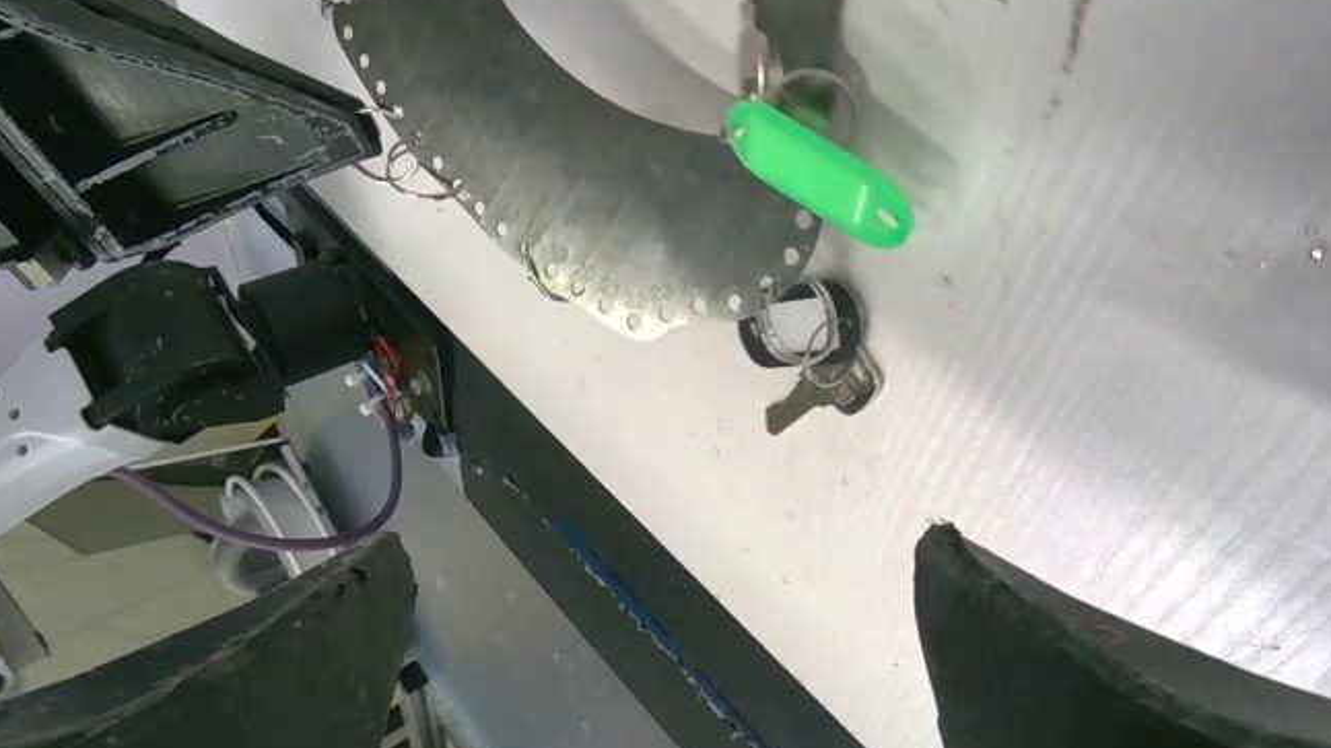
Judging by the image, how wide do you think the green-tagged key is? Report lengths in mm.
Approx. 14 millimetres

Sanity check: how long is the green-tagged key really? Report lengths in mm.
Approx. 46 millimetres

